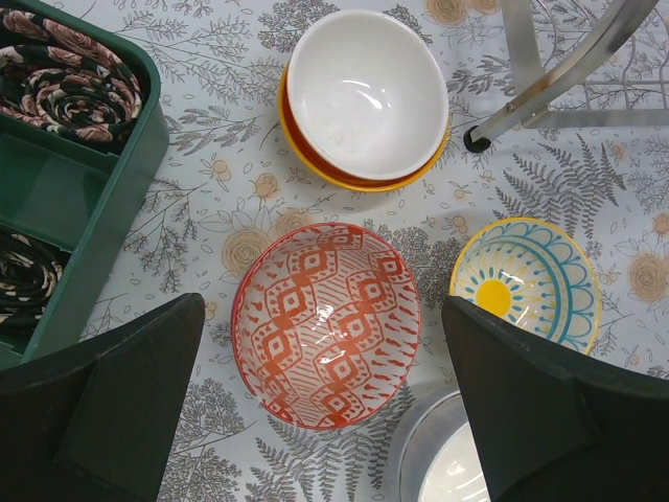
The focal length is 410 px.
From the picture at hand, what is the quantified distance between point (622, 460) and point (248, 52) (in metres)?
0.352

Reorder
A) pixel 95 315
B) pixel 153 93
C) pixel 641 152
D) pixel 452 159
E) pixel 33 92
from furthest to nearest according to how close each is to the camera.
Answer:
pixel 641 152, pixel 452 159, pixel 95 315, pixel 33 92, pixel 153 93

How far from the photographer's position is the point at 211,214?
0.314 metres

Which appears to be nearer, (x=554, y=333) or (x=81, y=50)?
(x=81, y=50)

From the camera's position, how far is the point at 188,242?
0.309 meters

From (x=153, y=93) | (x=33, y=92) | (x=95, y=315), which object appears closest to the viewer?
(x=153, y=93)

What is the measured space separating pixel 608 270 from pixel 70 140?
437mm

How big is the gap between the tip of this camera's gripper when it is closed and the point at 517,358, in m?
0.073

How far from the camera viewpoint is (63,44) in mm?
241

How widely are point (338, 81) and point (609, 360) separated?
336 millimetres

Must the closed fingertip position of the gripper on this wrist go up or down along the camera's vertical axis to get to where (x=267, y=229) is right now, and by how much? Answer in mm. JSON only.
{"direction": "up", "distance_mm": 38}

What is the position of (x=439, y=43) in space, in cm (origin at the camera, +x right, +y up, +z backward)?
(10.2, 19.0, -36.5)

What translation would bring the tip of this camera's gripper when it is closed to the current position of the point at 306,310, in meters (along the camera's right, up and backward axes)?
(-0.012, -0.019, -0.127)

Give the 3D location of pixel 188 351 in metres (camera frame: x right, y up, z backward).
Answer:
(-0.045, -0.032, -0.135)

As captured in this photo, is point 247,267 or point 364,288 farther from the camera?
point 247,267

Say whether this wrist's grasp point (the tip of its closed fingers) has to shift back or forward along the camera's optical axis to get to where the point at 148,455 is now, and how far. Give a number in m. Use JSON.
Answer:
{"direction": "back", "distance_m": 0.044}

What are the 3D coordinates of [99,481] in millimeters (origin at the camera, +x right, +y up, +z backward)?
(-46, -46, -83)

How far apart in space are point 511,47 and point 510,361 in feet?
0.978

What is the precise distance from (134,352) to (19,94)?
24.5 cm

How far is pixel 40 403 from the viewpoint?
0.065 meters

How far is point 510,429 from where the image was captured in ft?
0.316

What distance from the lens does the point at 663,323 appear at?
37.5 cm

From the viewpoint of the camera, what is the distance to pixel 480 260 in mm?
332

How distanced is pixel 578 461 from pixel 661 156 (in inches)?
17.68

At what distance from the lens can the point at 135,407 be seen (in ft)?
0.320

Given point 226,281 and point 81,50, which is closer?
point 81,50

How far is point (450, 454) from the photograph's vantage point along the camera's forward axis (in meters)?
0.225
